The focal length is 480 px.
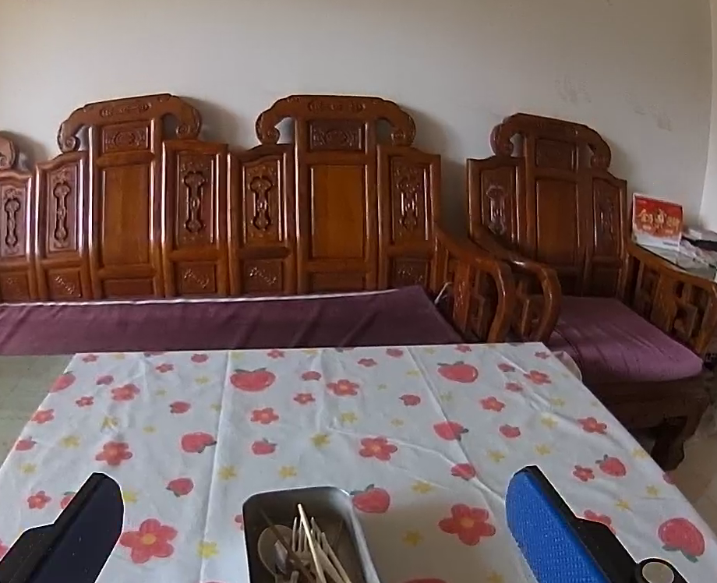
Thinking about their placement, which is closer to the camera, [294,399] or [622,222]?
[294,399]

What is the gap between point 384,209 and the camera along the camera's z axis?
5.146ft

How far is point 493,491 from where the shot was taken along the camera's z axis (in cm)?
58.5

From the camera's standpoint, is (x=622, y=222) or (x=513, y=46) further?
(x=622, y=222)

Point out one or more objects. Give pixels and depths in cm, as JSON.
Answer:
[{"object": "purple-cushioned wooden bench", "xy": [177, 317], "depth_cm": 132.3}, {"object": "strawberry tablecloth", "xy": [317, 418], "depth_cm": 72.6}]

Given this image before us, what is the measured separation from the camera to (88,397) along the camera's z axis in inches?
28.48

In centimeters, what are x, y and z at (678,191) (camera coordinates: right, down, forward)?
(145.0, -48.6, 178.9)

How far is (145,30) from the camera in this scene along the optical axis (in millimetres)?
1342

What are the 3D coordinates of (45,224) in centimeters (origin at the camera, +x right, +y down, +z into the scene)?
(-107.7, -26.0, 140.4)

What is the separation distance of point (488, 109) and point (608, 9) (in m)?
0.761

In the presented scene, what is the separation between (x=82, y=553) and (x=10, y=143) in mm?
1825

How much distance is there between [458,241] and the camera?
142.8 centimetres

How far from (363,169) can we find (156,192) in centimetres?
68.4

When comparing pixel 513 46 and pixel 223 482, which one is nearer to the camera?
pixel 223 482

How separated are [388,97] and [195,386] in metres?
1.191

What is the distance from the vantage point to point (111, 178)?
56.18 inches

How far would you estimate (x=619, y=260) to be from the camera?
1.696 m

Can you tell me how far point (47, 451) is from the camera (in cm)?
57.7
